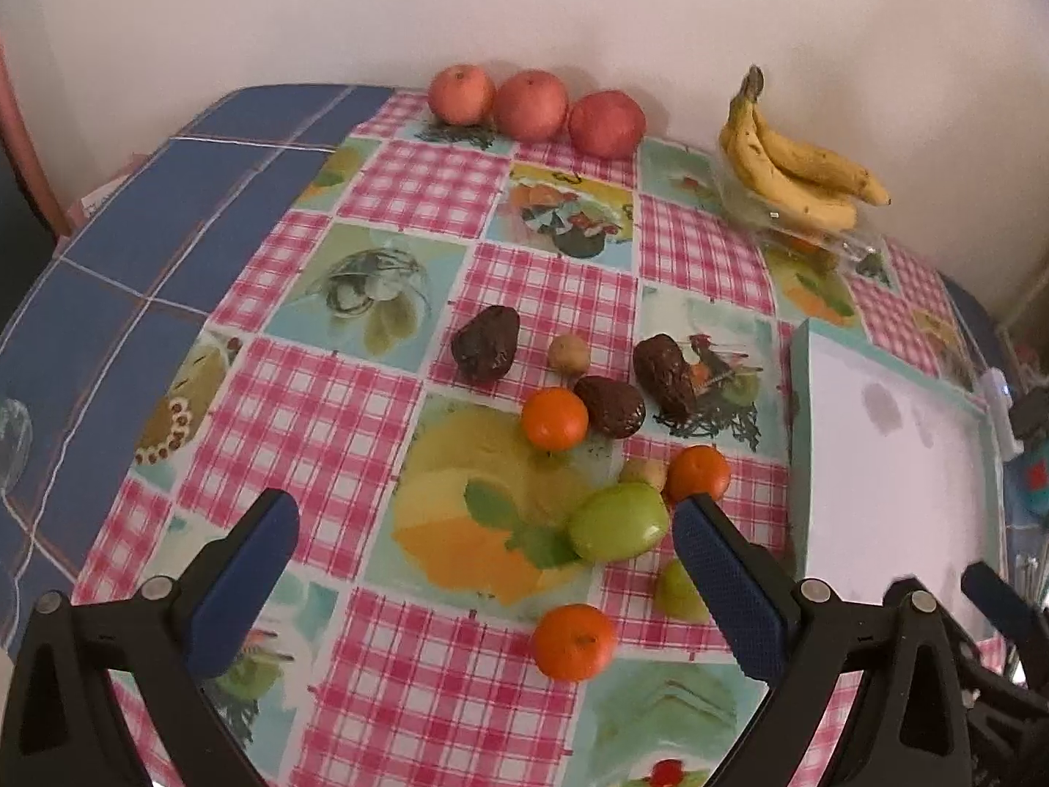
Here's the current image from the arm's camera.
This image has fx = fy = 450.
(1) Hey, how wide's the dark wrinkled fruit @ [484, 345], in inches?
Solution: 1.3 inches
(2) Work out how far the dark wrinkled fruit @ [484, 345] is from the camera's viewpoint. In inches, please.
Solution: 9.8 inches
(3) The green fruit @ [622, 521] — depth, in inches?
Solution: 7.7 inches
